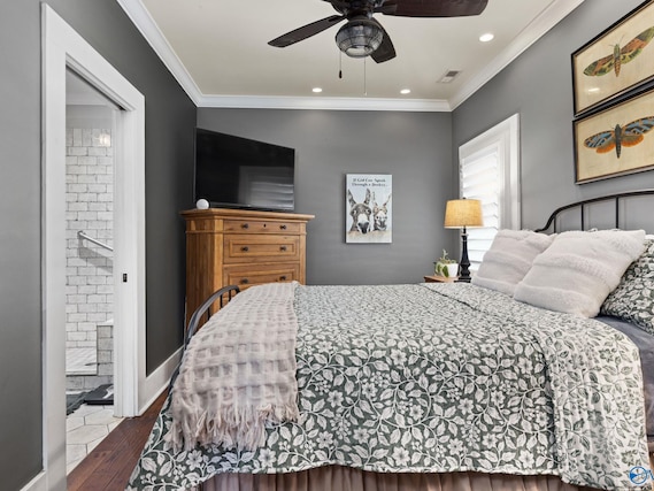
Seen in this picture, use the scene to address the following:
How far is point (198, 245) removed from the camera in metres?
3.34

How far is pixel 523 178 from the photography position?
303cm

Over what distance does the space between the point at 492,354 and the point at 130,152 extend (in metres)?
2.54

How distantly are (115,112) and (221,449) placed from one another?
239 cm

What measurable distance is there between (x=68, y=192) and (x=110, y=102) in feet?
6.26

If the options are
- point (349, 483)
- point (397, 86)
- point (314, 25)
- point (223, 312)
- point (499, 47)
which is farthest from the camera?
point (397, 86)

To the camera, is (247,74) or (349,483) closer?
(349,483)

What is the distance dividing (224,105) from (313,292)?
9.57 feet

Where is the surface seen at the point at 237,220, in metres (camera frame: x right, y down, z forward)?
(-0.80, -0.23, 3.32)

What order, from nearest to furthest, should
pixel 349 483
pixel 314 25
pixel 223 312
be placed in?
1. pixel 349 483
2. pixel 223 312
3. pixel 314 25

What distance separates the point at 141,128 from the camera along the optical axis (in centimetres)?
268

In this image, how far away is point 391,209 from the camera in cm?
439

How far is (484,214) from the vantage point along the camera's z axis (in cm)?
359

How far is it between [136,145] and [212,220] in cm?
84

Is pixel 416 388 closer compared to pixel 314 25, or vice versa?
pixel 416 388

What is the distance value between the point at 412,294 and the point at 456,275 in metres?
1.61

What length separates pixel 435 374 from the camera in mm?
1238

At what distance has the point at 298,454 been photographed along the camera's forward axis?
1.17 meters

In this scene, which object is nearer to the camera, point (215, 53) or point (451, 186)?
point (215, 53)

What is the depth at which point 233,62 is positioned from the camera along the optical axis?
3.40 metres

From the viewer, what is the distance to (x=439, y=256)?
445cm

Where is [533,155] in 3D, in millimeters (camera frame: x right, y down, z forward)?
(1628, -705, 2894)

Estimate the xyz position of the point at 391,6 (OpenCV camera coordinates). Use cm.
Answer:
(34, -125, 193)
